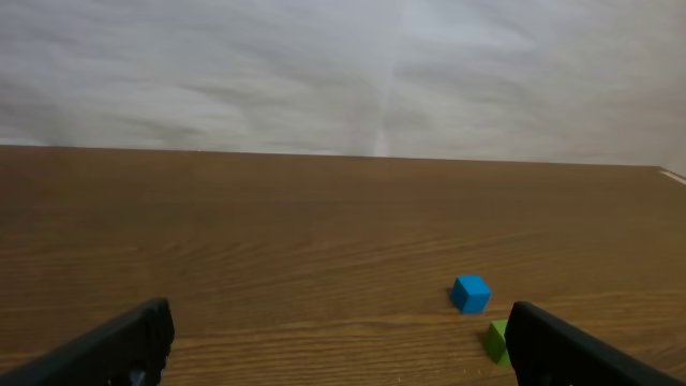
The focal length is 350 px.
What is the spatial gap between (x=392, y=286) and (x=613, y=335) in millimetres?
230

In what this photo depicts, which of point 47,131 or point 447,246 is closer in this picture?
point 447,246

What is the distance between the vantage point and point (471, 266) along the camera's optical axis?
1.393ft

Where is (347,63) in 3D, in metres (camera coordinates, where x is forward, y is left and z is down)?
(0.591, -0.021, -0.222)

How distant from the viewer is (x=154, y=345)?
0.299 ft

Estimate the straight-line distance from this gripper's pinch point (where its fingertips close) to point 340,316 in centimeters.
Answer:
24.8

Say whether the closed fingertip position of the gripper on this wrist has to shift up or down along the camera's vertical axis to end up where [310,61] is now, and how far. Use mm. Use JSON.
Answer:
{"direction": "up", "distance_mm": 255}

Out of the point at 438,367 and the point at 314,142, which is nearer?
the point at 438,367

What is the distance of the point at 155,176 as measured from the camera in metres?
0.51

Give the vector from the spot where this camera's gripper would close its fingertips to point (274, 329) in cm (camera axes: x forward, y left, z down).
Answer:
(21.1, 5.4, 8.5)

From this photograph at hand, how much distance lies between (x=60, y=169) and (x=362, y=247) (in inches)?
17.56

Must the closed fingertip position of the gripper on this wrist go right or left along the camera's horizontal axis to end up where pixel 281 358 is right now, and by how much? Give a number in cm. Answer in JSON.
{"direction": "left", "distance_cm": 4.4}

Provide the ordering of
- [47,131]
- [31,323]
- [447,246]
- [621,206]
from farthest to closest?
1. [621,206]
2. [47,131]
3. [447,246]
4. [31,323]

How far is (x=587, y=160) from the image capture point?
32.53 inches

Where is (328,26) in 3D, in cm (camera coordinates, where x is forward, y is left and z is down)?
(55.5, 1.1, -26.8)

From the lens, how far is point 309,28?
0.55 m

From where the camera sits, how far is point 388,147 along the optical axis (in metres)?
0.69

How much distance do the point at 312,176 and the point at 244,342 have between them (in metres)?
0.33

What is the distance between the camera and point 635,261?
0.48 meters

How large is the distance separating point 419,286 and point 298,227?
166mm

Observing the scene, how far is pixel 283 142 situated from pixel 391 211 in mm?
249

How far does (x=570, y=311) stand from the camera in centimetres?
37.7

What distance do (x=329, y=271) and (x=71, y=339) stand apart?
234 mm

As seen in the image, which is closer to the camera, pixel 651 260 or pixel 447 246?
pixel 447 246

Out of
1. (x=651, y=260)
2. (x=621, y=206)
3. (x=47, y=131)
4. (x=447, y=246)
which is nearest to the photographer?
(x=447, y=246)

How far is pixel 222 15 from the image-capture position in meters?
0.52

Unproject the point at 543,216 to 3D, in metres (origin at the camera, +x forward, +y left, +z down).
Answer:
(0.566, -0.342, 0.036)
